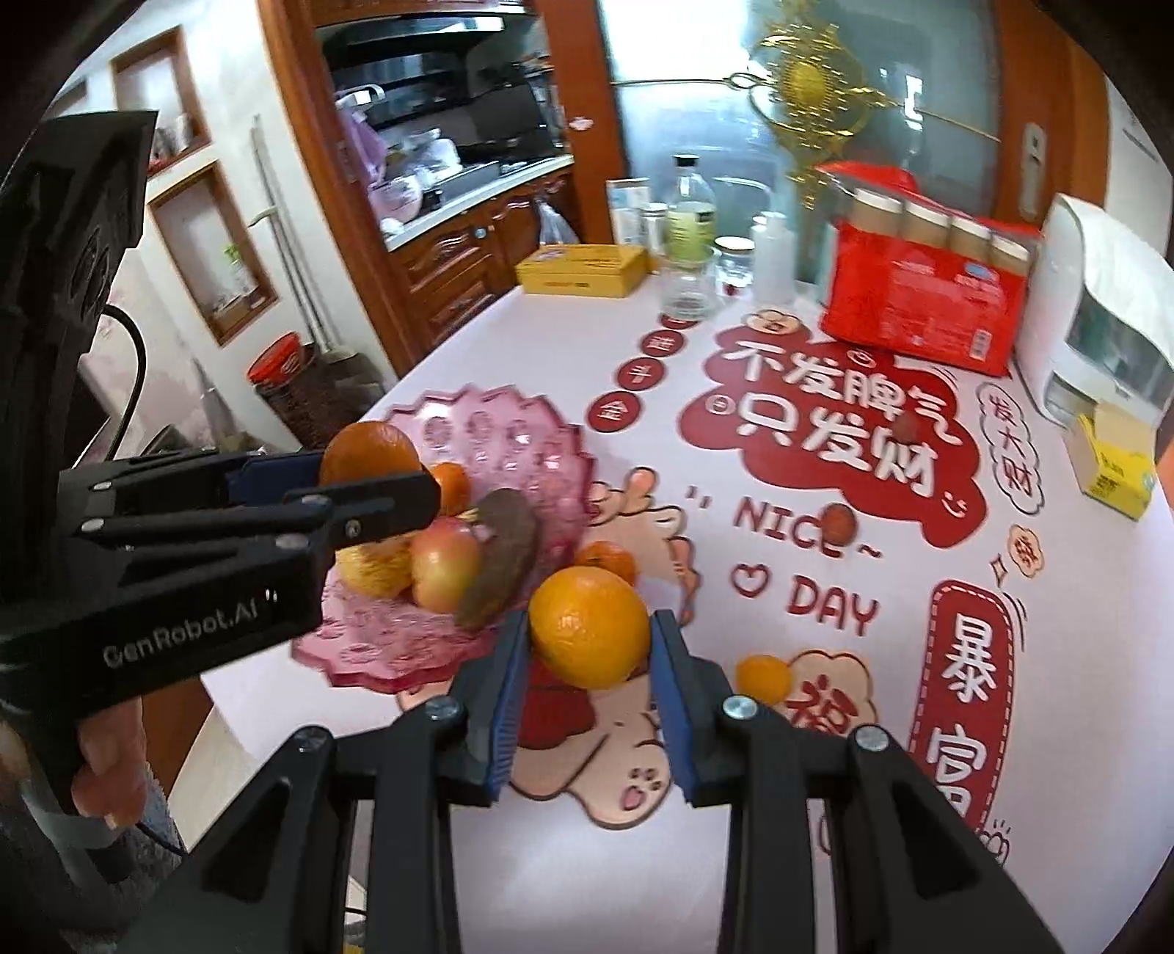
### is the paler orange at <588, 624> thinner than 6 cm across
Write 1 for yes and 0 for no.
1

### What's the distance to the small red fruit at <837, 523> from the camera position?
30.2 cm

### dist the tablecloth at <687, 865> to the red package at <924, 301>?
59.9 cm

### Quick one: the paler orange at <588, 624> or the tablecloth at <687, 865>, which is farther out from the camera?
The tablecloth

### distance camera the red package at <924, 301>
38.1 cm

